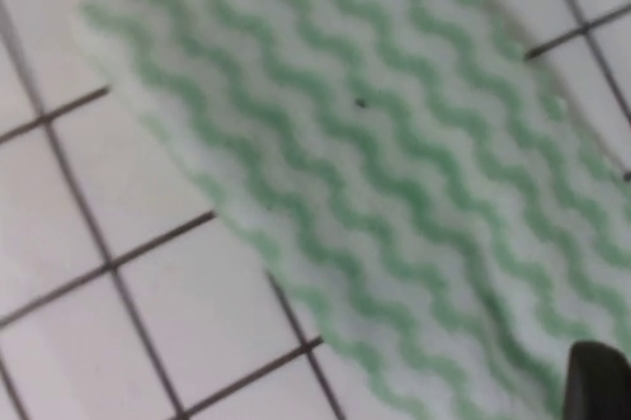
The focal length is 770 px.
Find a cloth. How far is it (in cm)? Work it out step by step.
Location: (328, 79)
Edge pixels: (303, 303), (551, 76)
Apparent span = √((551 − 303)² + (303 − 76)²) = 336 px
Actual span ≈ 10.3 cm
Depth = focal length × actual span / apparent span = 770 × 10.3 / 336 = 23.6 cm
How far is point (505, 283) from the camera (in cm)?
23.2
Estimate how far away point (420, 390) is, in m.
0.226
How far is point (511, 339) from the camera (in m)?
0.229
